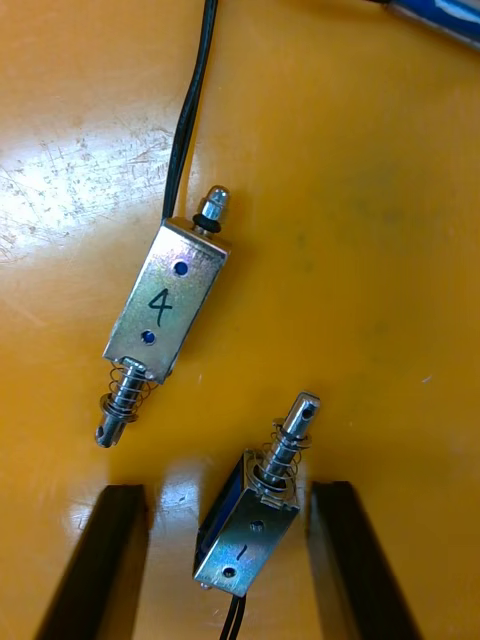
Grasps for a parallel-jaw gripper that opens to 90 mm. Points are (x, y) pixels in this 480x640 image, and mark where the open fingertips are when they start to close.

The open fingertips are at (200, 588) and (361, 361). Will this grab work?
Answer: Yes

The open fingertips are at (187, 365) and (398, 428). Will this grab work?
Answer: No

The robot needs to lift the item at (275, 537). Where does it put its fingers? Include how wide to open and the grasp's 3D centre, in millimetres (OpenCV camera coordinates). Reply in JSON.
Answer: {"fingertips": [[194, 449], [327, 508]], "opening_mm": 37, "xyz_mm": [8, 42, 96]}

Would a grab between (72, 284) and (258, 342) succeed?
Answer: Yes

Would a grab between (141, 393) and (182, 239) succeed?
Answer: No

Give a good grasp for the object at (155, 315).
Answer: [[84, 282], [235, 356]]

